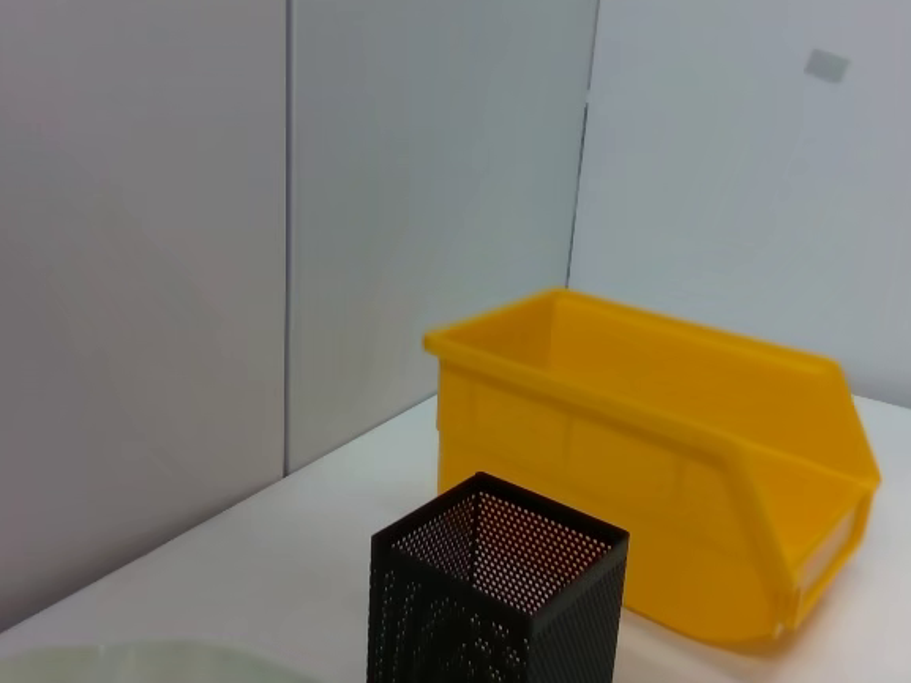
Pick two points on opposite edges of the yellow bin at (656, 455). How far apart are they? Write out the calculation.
Real size ≈ 23.9 cm
Opposite edges: (438, 415), (866, 527)
Apparent size = sqrt((866 - 438)^2 + (527 - 415)^2) = 442 px
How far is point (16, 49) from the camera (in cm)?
40.5
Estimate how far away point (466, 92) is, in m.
0.699
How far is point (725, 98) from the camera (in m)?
0.830
